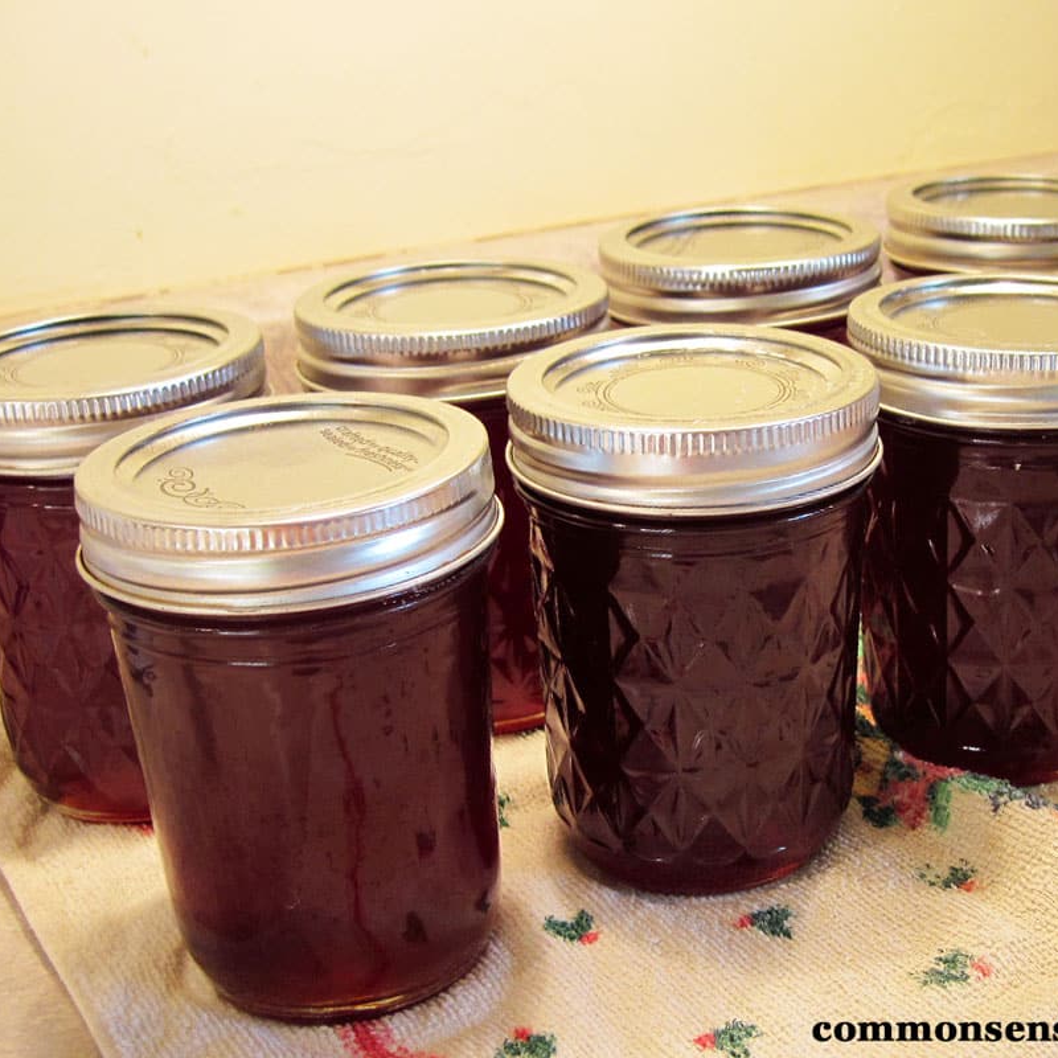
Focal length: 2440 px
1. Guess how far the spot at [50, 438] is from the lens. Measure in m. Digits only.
0.471
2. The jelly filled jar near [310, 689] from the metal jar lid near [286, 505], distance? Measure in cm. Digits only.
3.2
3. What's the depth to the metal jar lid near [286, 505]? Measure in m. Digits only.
0.418
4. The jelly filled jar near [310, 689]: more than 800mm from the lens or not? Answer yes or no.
no
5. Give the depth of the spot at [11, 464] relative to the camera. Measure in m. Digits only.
0.473
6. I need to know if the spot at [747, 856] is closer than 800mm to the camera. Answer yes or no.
yes
